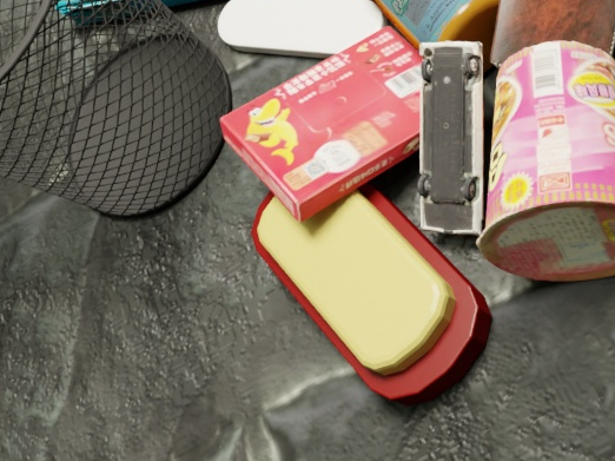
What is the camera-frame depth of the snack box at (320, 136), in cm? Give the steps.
Opposite edges: (245, 163), (421, 56)
Actual size across the view ≈ 12.8 cm
Size in pixels = sqrt((421 - 245)^2 + (163 - 56)^2) = 206 px
Focal length ≈ 1080 px
Depth = focal length * actual size / size in pixels = 1080 * 12.8 / 206 = 67.1 cm
